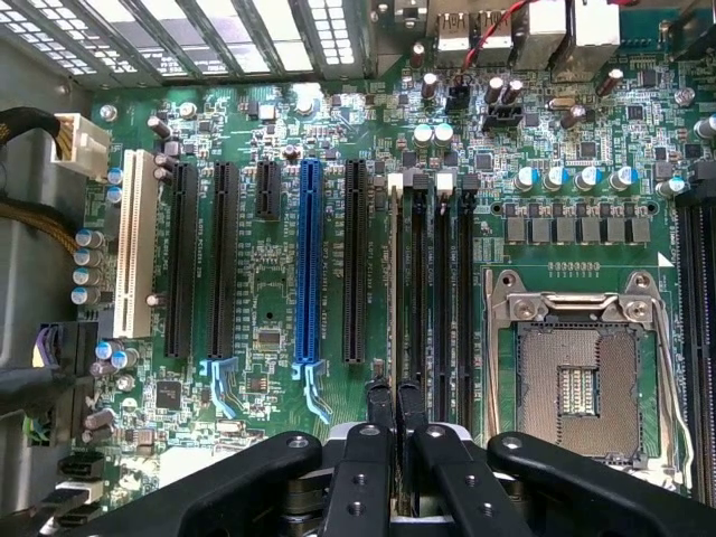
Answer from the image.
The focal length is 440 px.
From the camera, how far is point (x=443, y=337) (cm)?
Its depth is about 19.1 cm.
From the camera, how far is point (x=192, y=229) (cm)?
Its depth is about 20.7 cm.
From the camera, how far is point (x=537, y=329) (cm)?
Its depth is about 18.8 cm.
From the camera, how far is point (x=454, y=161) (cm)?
Its depth is about 20.1 cm.
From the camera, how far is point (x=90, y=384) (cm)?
Its depth is about 20.5 cm.
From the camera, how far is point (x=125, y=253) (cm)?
Its depth is about 19.7 cm.
